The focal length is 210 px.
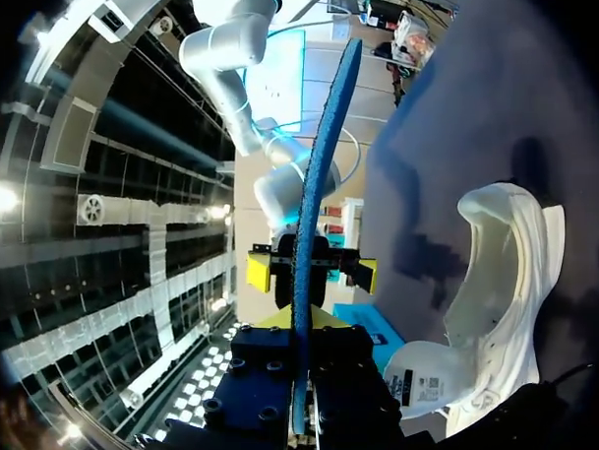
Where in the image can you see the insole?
(320, 161)

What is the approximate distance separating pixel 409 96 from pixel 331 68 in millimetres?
2213

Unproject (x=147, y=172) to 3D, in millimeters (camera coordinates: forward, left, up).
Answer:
(4252, 3984, 1367)

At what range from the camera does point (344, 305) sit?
0.629m

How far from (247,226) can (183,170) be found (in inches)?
190.40

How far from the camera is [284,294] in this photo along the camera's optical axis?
0.840ft

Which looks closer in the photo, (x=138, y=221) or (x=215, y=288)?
(x=138, y=221)

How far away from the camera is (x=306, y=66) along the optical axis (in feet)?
6.588

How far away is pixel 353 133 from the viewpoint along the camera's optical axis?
2.030m

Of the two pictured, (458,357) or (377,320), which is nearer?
(458,357)

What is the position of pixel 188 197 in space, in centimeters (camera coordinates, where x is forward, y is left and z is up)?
(601.0, 358.7, 89.2)

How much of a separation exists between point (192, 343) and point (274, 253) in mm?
7570

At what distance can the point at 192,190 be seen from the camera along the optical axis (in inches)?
242.87

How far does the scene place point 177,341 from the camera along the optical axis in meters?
4.943

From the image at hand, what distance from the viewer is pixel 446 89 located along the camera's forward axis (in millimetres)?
260

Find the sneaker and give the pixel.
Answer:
(501, 300)

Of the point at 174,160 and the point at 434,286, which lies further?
the point at 174,160

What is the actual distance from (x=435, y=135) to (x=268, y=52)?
5.981 ft

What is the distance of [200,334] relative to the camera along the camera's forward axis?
20.066ft
